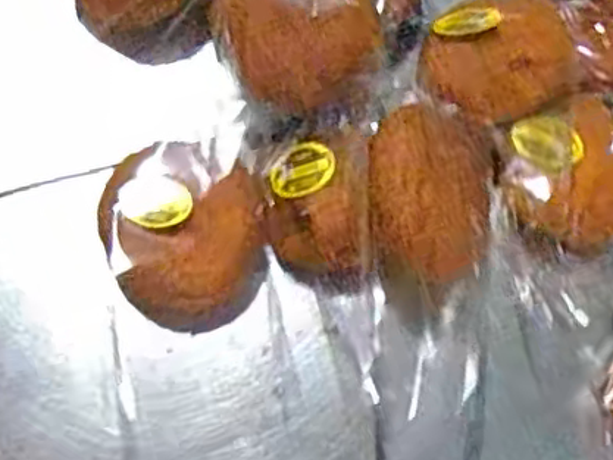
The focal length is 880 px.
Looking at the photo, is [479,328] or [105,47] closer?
[479,328]

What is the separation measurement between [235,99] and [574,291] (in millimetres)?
229

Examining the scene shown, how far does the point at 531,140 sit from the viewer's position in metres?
0.520

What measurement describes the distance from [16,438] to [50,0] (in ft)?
0.911

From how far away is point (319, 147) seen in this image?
1.626 feet

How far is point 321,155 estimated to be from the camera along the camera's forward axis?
0.494 metres

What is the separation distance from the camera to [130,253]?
1.602 feet

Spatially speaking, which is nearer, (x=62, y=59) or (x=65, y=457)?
(x=65, y=457)

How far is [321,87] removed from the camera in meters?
0.516

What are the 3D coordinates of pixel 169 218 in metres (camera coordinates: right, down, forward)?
(-0.078, -0.007, 0.495)

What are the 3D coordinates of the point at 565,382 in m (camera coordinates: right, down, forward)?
(0.146, 0.086, 0.513)

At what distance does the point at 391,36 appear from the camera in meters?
0.576

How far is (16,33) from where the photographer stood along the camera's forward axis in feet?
1.868

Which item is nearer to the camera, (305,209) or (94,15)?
(305,209)

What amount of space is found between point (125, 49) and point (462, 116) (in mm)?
225

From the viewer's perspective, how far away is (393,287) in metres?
0.511

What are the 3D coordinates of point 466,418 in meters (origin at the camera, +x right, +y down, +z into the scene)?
(0.089, 0.105, 0.506)

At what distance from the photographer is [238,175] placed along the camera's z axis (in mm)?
514

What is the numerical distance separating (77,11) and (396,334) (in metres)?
0.291

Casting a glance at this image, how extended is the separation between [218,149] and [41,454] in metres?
0.197

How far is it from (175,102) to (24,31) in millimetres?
117
